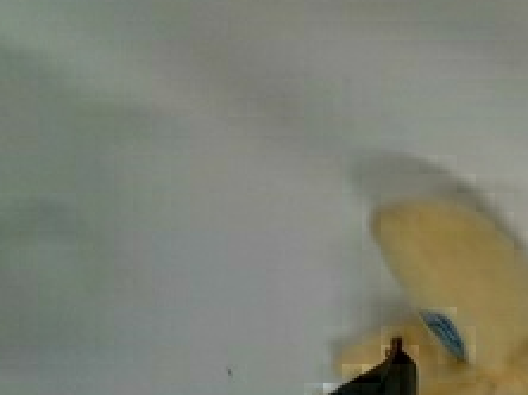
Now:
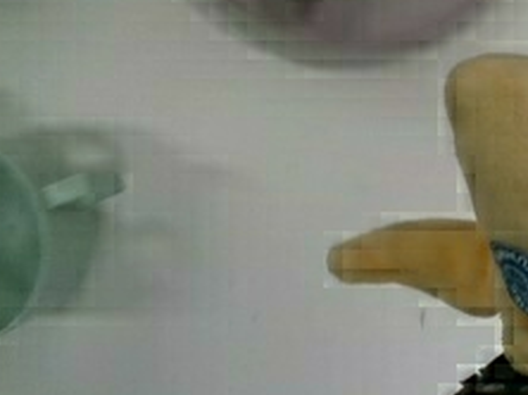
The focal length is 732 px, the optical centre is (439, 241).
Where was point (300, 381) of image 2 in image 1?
out of view
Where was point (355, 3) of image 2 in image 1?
out of view
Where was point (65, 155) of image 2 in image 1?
out of view
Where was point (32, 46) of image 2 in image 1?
out of view
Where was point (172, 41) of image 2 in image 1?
out of view
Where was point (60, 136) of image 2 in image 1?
out of view
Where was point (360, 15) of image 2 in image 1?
out of view
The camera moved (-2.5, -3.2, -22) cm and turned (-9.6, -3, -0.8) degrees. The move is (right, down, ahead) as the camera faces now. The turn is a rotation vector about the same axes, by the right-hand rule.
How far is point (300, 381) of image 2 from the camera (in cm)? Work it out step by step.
In image 1: out of view, so can't triangulate
Depth ≈ 41.8 cm
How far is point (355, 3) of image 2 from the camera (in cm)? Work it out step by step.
In image 1: out of view, so can't triangulate
Depth ≈ 42.0 cm
